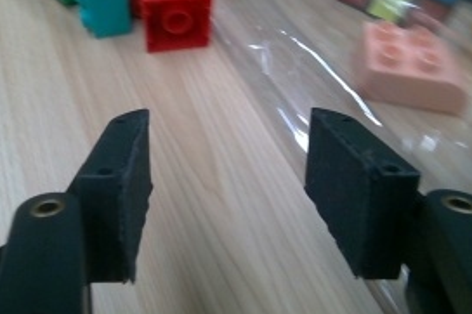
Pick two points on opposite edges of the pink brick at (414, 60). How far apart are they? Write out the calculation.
Actual size: about 3.7 cm
Edges: (406, 107), (421, 26)
Apparent size = sqrt((421 - 406)^2 + (107 - 26)^2) = 82 px
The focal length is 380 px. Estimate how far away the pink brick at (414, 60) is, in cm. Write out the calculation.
Distance from the camera = focal length * actual size / apparent size = 380 * 3.7 / 82 = 17.1 cm
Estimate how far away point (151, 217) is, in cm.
13.9
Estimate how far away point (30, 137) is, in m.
0.156
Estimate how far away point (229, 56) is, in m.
0.187
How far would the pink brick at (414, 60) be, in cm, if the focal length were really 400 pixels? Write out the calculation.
Distance from the camera = focal length * actual size / apparent size = 400 * 3.7 / 82 = 18.0 cm
